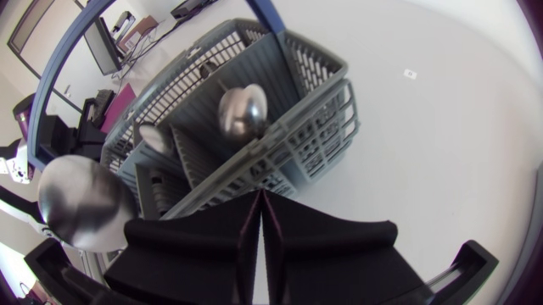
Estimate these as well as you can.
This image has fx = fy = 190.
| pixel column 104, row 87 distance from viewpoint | 36 in |
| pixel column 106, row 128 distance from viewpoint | 20 in |
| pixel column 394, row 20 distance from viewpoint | 10 in |
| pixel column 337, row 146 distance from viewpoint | 6 in |
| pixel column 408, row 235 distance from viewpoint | 5 in |
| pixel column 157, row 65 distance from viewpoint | 21 in |
